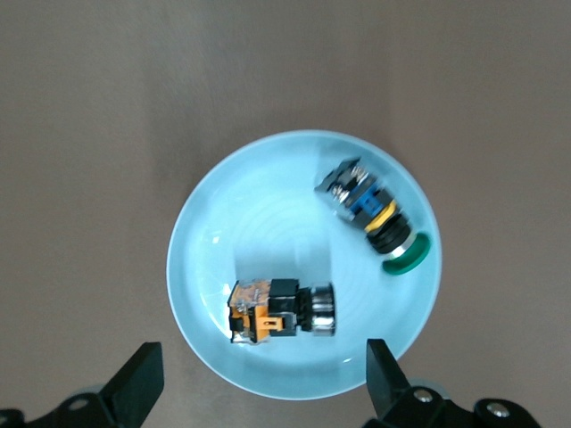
For point (389, 389) and point (204, 168), which is farther from the camera?
Answer:
point (204, 168)
the camera and point (321, 134) less than 20 in apart? Answer yes or no.
Answer:
yes
How far from the camera would you say point (299, 230) is? (Unit: inches) Leave out the unit.
Answer:
9.6
Find the distance between point (406, 186) and the camera. (Unit: inches) Leave out the unit.
Answer:
9.0
